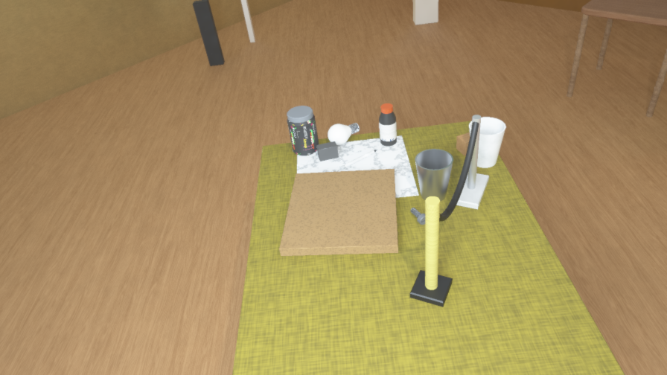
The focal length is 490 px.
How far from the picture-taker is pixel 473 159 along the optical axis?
3.371 ft

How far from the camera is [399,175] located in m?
1.17

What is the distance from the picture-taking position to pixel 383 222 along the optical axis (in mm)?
1011

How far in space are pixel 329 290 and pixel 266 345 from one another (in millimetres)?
155

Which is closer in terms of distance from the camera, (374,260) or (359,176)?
(374,260)

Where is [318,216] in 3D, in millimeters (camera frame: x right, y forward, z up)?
(-33, 1047, -63)

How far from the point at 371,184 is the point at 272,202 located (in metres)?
0.24

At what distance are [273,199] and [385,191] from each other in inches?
10.51

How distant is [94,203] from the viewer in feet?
7.45

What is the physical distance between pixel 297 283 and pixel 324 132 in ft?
5.51

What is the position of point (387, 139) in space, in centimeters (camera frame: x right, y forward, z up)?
(14.0, 126.1, 12.5)

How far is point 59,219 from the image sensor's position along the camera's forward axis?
7.224 ft

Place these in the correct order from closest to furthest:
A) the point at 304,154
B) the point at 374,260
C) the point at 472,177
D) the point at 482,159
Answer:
the point at 374,260
the point at 472,177
the point at 482,159
the point at 304,154

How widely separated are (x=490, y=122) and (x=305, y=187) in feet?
1.53

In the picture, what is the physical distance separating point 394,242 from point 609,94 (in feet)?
6.99

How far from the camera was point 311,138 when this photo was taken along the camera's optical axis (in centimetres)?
124.9

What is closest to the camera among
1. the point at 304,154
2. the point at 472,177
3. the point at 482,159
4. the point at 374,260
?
the point at 374,260

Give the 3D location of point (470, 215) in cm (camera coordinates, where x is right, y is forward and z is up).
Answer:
(29.1, 103.3, -5.9)

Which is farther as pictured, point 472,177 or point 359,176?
point 359,176

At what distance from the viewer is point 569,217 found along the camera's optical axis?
184.8 centimetres

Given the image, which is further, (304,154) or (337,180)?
(304,154)

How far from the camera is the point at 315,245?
978 mm

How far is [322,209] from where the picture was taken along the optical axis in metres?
1.06
